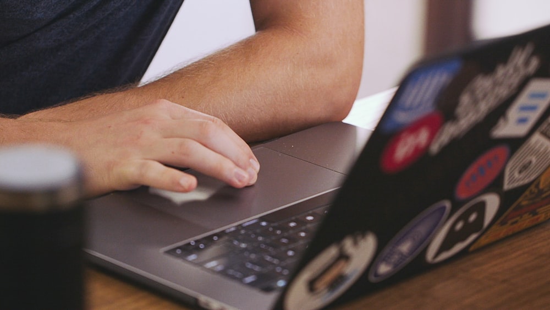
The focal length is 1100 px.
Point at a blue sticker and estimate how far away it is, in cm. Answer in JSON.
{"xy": [409, 241], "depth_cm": 64.5}
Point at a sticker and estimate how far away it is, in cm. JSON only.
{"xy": [487, 95], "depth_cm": 59.6}
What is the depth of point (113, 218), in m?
0.757
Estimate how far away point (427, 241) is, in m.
0.661
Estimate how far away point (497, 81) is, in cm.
59.4
